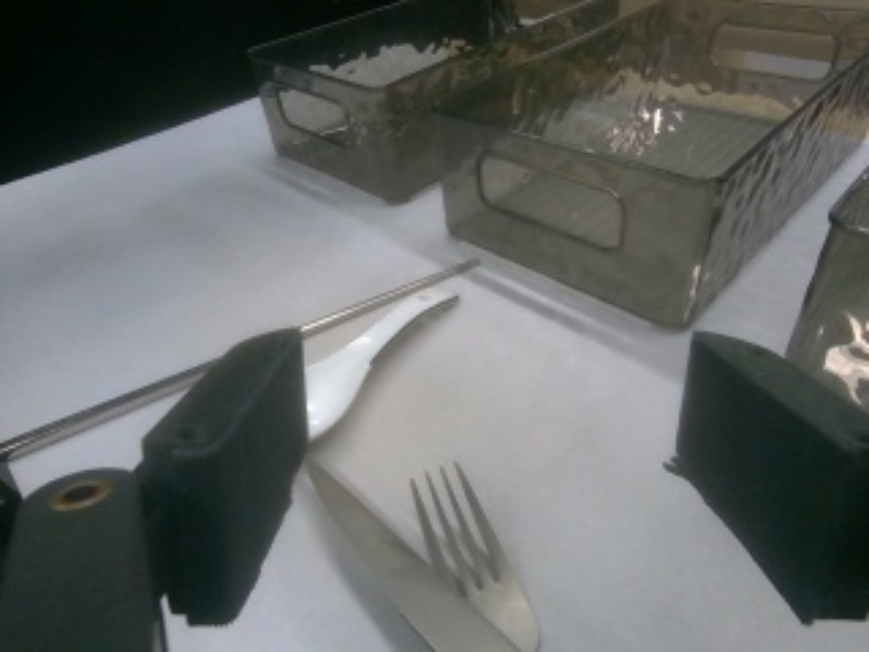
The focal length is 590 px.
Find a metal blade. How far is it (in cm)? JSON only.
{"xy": [441, 618], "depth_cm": 16.9}
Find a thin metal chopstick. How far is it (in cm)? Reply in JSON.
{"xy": [145, 395], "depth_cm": 27.1}
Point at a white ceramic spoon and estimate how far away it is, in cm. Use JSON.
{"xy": [332, 376], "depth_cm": 26.5}
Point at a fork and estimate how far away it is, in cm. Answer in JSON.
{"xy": [473, 566], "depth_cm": 19.4}
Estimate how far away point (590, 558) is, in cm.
19.3
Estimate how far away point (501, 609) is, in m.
0.181
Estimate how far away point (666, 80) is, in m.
0.464
